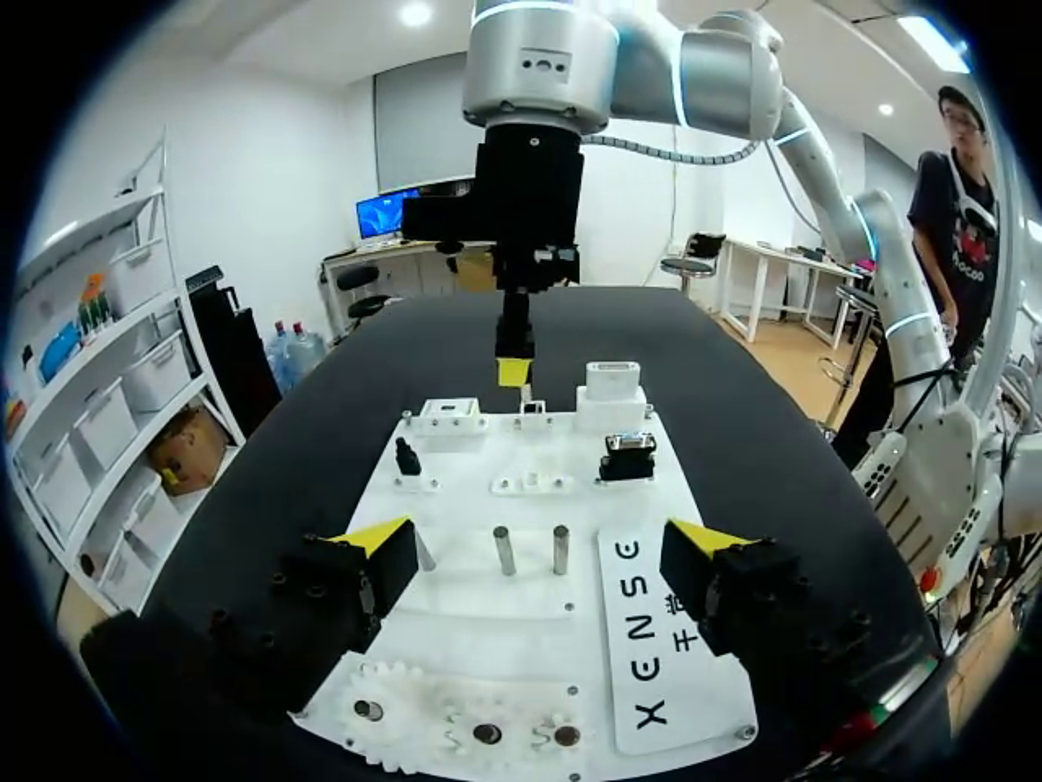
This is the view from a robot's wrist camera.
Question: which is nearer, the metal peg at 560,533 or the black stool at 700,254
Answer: metal peg

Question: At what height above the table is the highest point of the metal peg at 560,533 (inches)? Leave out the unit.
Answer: 1.8

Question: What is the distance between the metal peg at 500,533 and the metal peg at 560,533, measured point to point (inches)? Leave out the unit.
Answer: 1.2

